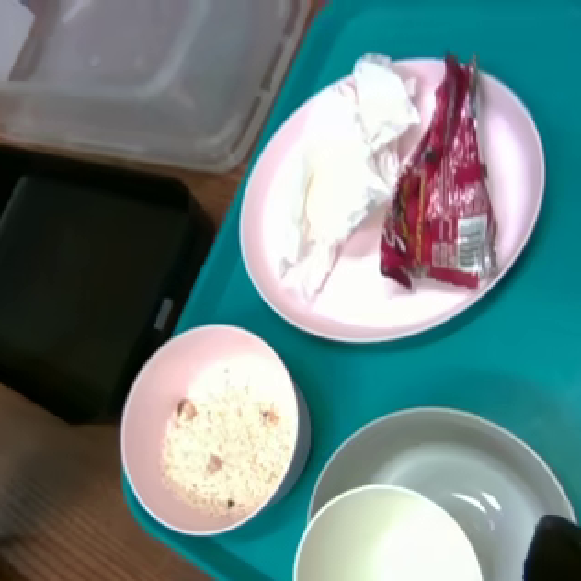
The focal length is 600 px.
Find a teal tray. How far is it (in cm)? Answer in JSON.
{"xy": [524, 364], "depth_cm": 31.1}
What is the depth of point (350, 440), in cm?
29.6
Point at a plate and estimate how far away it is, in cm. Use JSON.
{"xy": [364, 311], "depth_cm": 35.9}
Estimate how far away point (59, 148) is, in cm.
55.5
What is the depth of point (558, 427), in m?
0.296
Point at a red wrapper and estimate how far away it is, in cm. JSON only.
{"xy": [438, 223], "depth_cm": 34.4}
